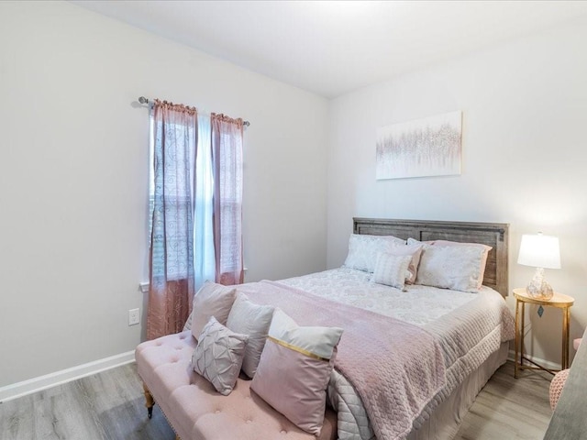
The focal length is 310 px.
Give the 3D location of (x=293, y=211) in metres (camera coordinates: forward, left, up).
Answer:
(3.72, -0.01, 0.11)

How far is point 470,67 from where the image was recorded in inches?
112

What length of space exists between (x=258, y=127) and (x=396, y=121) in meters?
1.53

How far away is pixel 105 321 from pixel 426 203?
3131mm

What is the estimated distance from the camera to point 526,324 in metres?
2.59

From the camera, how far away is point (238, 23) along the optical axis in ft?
7.89

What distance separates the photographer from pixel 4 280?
6.59ft

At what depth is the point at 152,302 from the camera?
2.54m

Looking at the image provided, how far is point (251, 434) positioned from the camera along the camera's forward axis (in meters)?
1.11

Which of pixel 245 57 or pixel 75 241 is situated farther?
pixel 245 57

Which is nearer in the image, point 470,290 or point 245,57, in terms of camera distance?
point 470,290

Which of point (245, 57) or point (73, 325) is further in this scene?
point (245, 57)

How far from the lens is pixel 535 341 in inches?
100

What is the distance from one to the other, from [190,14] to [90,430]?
2832mm

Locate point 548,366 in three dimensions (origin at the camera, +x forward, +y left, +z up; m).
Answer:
(2.46, -2.06, -1.18)

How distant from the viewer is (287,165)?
3.63m

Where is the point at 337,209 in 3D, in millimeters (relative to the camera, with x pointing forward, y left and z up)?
(4035, -575, 139)

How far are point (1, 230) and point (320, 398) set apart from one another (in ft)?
7.38

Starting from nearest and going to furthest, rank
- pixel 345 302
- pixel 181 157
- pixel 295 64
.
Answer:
pixel 345 302 → pixel 181 157 → pixel 295 64

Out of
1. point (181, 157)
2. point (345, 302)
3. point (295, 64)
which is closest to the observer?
point (345, 302)

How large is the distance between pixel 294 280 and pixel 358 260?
2.53ft

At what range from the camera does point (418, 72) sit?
10.5 ft

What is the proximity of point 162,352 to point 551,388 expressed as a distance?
2033mm
